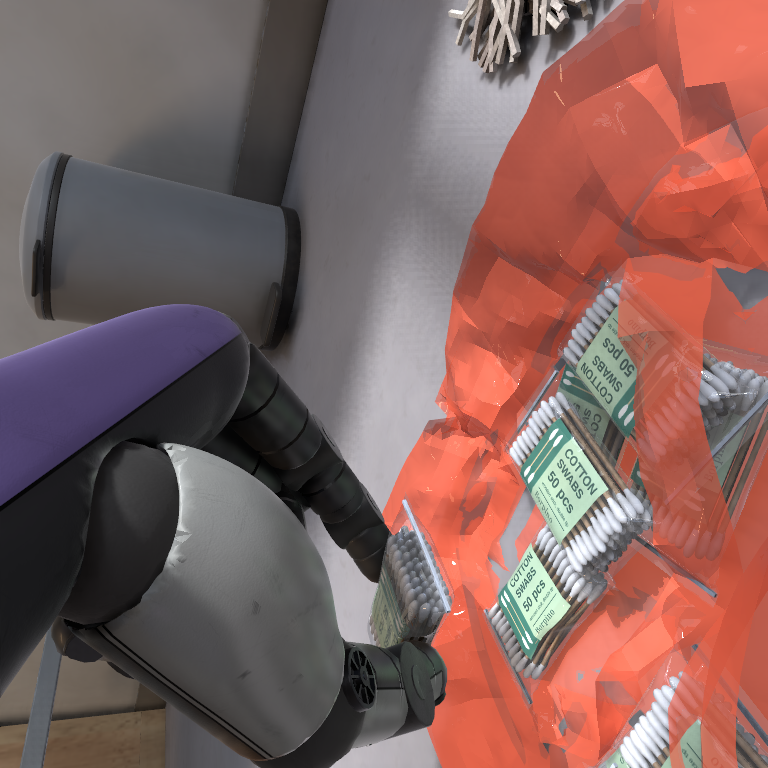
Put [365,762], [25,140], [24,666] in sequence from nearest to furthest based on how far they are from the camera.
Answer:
[365,762] → [25,140] → [24,666]

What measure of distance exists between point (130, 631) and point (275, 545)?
0.034 meters

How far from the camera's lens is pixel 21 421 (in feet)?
0.343

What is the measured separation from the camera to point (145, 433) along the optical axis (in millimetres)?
134

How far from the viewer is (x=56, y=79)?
2.935 ft

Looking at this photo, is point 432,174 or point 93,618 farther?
point 432,174

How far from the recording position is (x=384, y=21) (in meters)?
0.677

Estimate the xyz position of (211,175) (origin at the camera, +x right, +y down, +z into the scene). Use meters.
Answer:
(-0.310, -0.374, 1.034)

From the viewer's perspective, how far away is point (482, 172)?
17.24 inches

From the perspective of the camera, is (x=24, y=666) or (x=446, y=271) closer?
(x=446, y=271)

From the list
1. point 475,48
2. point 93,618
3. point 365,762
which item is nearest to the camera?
point 93,618

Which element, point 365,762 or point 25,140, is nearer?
point 365,762

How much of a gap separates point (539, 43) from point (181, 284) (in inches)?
24.11

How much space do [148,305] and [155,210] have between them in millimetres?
136

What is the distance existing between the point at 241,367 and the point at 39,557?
10.2cm

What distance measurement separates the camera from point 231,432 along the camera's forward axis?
9.77 inches

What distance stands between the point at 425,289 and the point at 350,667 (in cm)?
38.1

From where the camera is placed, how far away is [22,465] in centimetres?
9.9

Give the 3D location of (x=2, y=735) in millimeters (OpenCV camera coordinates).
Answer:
(-1067, 983, 1611)

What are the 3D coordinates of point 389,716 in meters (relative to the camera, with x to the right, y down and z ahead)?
(0.002, 0.108, 0.188)

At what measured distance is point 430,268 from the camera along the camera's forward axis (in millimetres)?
498

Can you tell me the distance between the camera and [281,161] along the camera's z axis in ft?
3.425

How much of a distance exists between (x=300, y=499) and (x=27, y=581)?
0.596 feet
